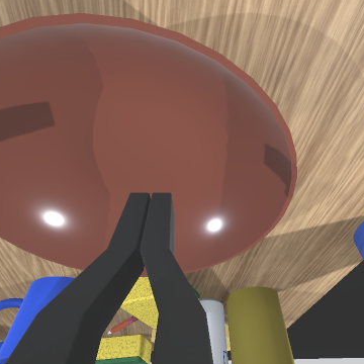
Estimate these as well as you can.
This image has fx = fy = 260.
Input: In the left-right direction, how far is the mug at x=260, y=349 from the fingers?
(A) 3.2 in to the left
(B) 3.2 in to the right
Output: B
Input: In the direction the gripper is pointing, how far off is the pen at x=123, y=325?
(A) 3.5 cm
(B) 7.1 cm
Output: B
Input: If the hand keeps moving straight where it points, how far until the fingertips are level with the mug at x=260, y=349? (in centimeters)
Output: 1.4 cm
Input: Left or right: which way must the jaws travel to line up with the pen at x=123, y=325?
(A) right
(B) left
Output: B
